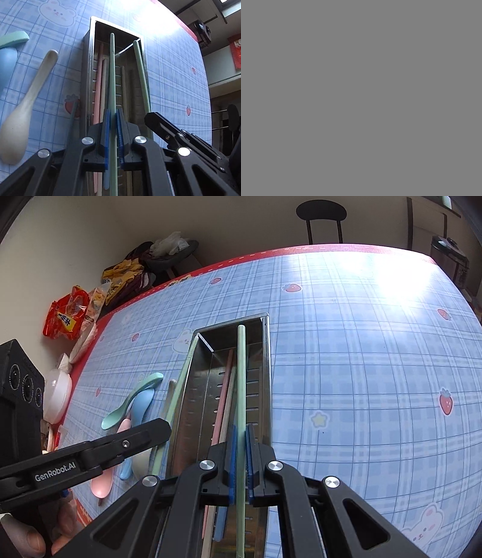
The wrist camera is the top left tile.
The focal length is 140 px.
The distance from the camera to the pale green chopstick at (112,70) is 5.7 inches.
Looking at the spot at pixel (79,53) and the steel utensil tray at (87,70), the camera sits closer to the steel utensil tray at (87,70).
Measured from the camera, the closer of the spot at pixel (118,100) and the beige spoon at (25,111) is the beige spoon at (25,111).
From the lens, the spot at pixel (53,124) is about 6.1 inches away.
Going straight from the beige spoon at (25,111) to the steel utensil tray at (87,70) covers 3.4 inches.
